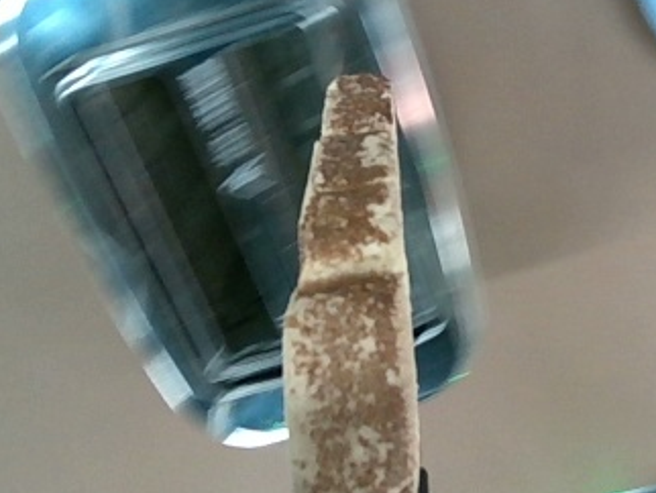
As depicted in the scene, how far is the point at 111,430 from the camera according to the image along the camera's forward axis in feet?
2.065

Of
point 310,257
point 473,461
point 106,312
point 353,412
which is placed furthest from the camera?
point 473,461

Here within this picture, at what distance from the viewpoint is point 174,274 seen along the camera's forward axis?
34.9 cm

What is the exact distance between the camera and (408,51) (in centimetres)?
32.1

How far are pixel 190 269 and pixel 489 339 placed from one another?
0.299 metres

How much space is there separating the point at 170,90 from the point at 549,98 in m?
0.271

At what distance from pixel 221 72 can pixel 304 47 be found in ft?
0.111

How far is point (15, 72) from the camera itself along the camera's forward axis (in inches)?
12.31

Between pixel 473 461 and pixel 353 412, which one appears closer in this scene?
pixel 353 412

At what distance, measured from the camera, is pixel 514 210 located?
1.746 feet

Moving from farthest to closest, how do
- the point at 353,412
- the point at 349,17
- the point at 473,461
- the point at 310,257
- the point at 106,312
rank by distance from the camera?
the point at 473,461 > the point at 106,312 > the point at 349,17 > the point at 310,257 > the point at 353,412

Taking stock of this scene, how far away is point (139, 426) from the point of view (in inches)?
24.70

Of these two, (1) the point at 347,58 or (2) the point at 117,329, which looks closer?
(1) the point at 347,58

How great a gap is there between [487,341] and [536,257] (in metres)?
0.077

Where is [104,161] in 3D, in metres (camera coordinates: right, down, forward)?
(-0.088, -0.034, 0.327)

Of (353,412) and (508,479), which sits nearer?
(353,412)

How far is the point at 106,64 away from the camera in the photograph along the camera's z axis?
309mm

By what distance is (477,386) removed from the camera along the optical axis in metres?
0.604

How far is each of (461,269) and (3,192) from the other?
1.072 ft

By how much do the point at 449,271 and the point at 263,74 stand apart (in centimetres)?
11.9

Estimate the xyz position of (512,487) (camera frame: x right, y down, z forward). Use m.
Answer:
(0.155, 0.202, 0.653)

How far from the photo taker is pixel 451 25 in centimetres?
47.4

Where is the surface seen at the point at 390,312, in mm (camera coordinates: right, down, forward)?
(10, 10, 124)
